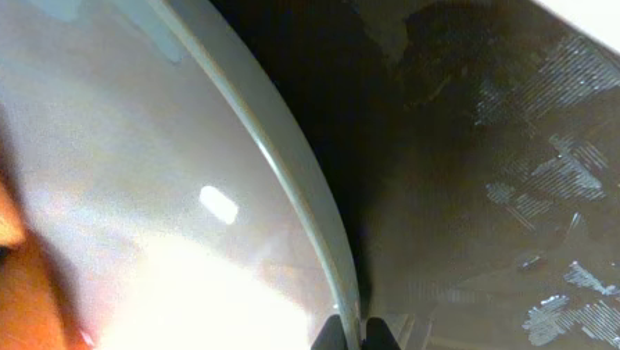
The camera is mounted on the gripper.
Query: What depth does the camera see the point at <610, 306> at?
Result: About 7.7 centimetres
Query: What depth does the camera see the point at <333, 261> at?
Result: About 9.1 centimetres
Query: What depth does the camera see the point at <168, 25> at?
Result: About 8.7 centimetres
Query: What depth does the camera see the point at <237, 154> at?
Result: About 9.5 centimetres
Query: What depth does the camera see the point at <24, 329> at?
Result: About 13.9 centimetres
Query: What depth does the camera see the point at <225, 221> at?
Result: About 10.6 centimetres
